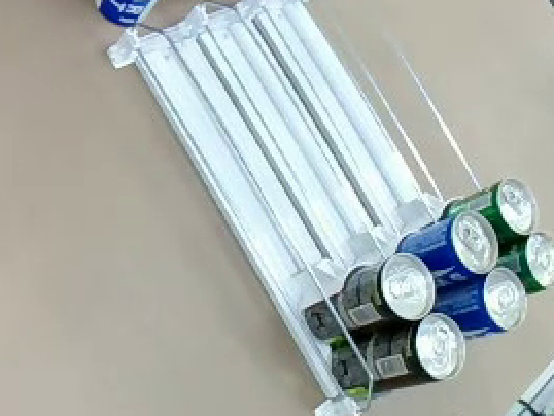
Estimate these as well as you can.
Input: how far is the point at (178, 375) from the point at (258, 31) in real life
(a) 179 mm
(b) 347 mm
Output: b
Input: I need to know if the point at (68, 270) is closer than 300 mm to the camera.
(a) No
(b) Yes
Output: a
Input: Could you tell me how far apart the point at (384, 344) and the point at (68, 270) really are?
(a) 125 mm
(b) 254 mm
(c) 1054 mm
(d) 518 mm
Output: b
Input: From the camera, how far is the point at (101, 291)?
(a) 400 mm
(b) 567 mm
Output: b
